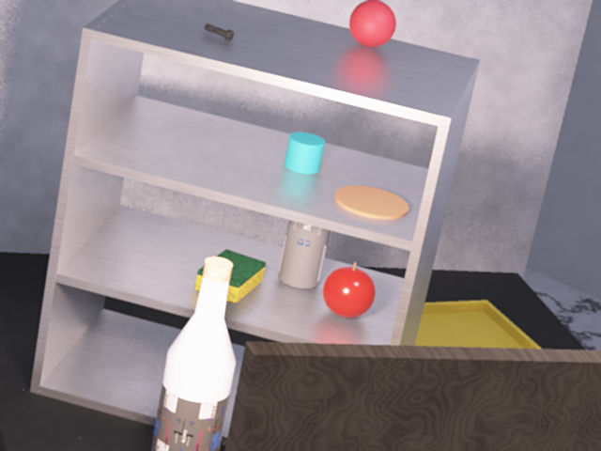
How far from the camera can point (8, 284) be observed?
8.637ft

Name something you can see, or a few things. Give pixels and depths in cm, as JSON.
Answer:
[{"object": "bottle", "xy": [198, 372], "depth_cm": 208.8}, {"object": "bolt", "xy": [220, 31], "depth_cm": 224.4}]

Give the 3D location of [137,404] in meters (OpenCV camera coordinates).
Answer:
(-0.200, 0.220, 2.362)

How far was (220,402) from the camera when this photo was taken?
83.31 inches

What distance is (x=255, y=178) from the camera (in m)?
2.280

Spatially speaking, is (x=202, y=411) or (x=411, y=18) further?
(x=411, y=18)

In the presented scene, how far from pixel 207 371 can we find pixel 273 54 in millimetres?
388

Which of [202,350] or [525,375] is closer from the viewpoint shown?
[525,375]

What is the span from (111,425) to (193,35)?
19.02 inches

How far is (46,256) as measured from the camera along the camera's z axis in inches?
107.85

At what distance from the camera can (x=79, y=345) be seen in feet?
8.133

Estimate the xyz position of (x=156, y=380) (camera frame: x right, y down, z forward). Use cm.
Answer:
(-18.2, 19.5, 243.0)

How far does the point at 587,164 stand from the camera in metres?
4.683

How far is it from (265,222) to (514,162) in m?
0.396

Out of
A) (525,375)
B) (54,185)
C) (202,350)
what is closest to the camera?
(525,375)

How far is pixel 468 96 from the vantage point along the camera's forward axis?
2.309m

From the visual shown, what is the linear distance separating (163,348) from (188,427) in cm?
41.0

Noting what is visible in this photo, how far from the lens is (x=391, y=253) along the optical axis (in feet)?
9.573
